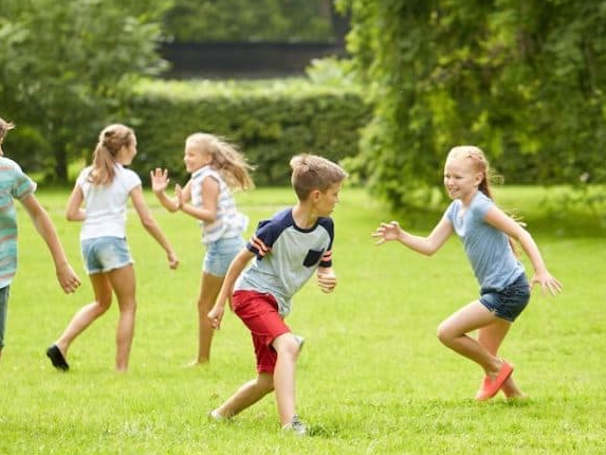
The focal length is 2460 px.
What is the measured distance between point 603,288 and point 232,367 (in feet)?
29.9

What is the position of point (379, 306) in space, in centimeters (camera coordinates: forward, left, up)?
(2564, -79, -82)

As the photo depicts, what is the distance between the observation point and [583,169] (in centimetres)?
3637

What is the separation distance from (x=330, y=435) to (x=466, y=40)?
2693 centimetres

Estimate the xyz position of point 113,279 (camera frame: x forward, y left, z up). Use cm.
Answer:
(1857, 143, -40)

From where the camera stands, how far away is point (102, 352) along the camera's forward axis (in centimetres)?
2069

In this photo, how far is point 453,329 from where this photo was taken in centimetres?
1492

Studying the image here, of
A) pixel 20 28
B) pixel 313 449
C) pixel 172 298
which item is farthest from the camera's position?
pixel 20 28

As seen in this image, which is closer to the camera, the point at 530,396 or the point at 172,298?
the point at 530,396

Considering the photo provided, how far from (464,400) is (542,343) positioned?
5646 mm

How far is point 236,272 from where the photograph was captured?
1376cm

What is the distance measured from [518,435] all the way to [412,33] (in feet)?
85.5

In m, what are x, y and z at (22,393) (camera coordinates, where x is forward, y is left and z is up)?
(16.70, 1.90, -1.12)

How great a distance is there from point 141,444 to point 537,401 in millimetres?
3789

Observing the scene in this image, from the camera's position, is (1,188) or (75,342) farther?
(75,342)

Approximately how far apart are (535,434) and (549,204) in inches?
1363

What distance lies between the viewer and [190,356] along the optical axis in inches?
802

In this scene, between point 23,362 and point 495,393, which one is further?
point 23,362

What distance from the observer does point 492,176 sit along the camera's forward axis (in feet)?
52.8

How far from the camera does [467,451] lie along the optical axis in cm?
1226

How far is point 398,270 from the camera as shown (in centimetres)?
3151

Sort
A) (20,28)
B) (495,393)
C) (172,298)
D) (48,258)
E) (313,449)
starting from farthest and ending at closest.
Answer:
(20,28) → (48,258) → (172,298) → (495,393) → (313,449)

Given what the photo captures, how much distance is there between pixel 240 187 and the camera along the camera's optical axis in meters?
19.5
